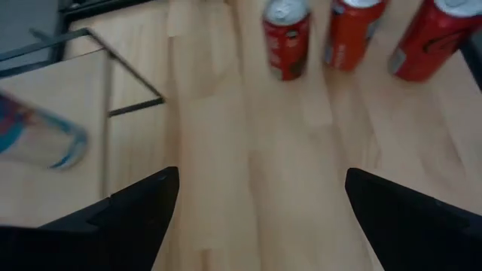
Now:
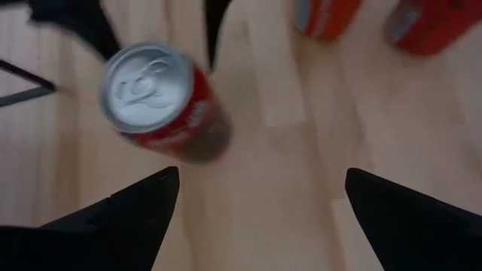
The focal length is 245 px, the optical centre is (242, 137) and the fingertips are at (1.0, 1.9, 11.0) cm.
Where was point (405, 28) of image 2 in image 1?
[399, 64]
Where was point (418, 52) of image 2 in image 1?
[411, 80]
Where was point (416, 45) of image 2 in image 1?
[409, 76]
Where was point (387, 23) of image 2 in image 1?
[389, 62]
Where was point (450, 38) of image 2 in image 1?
[429, 71]
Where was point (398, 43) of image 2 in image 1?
[397, 74]
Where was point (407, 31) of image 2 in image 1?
[401, 67]
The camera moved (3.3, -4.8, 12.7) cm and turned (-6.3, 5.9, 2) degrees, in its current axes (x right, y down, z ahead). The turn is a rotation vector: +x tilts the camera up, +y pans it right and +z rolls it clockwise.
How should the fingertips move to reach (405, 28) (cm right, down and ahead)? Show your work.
Same point in image 1: (399, 64)
Lens distortion: small
Corrected for the turn = (399, 64) rotated by (6.3, -5.9, -2) degrees = (368, 34)
Shift in x = 368 - 405 = -37 px
Pixels from centre = 368 - 242 = 126 px
Depth = (focal length × move right - pixels from centre × move ahead) / shift = (245 × 3.3 - 126 × 12.7) / (-37) = (808.5 - 1600.2) / (-37) = -791.7 / (-37) = 21.4 cm
Right of the camera ≈ 14.5 cm
Down from the camera ≈ -9.7 cm
Offset = (right, down, depth) - fingertips = (14.5, -9.7, 21.4) - (1.0, 1.9, 11.0) = (13.5, -11.6, 10.4) cm
Would closing now pinch that exact spot? no
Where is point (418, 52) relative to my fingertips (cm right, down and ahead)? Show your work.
Same point in image 1: (411, 80)
Lens distortion: small
Corrected for the turn = (411, 80) rotated by (6.3, -5.9, -2) degrees = (378, 50)
Shift in x = 378 - 418 = -40 px
Pixels from centre = 378 - 242 = 136 px
Depth = (focal length × move right - pixels from centre × move ahead) / shift = (245 × 3.3 - 136 × 12.7) / (-40) = (808.5 - 1727.2) / (-40) = -918.7 / (-40) = 23.0 cm
Right of the camera ≈ 16.7 cm
Down from the camera ≈ -8.2 cm
Offset = (right, down, depth) - fingertips = (16.7, -8.2, 23.0) - (1.0, 1.9, 11.0) = (15.7, -10.1, 12.0) cm
Would closing now pinch that exact spot? no
